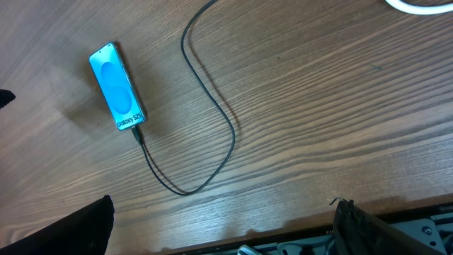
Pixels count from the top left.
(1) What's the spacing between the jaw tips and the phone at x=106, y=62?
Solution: 15.5 inches.
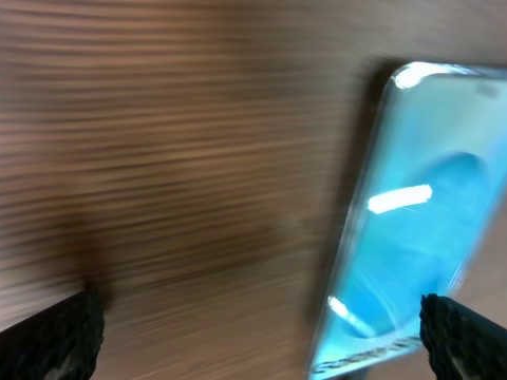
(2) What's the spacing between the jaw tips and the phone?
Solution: 3.3 inches.
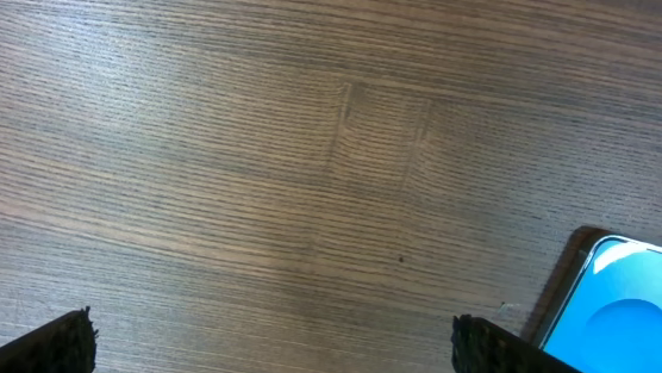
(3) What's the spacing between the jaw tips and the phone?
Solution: 7.4 inches.
